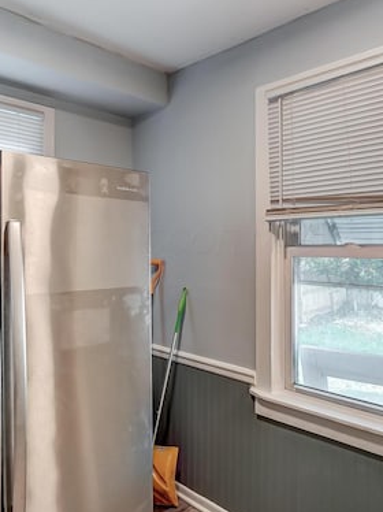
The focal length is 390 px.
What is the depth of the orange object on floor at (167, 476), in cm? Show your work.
Edges: (166, 445), (164, 506)
Actual span ≈ 32.7 cm
Apparent span = √((166 − 164)² + (506 − 445)²) = 61 px
Distance from the camera = focal length × actual span / apparent span = 390 × 32.7 / 61 = 209.1 cm
